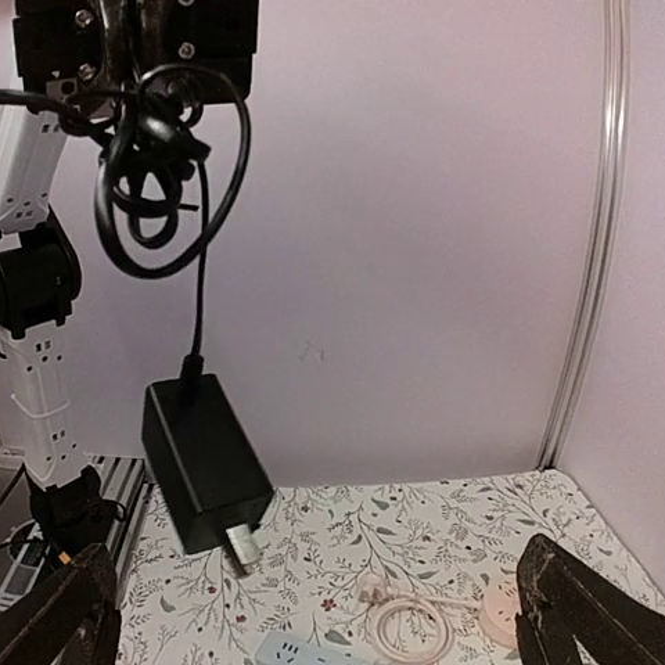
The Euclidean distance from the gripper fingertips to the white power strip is 41.9 cm.
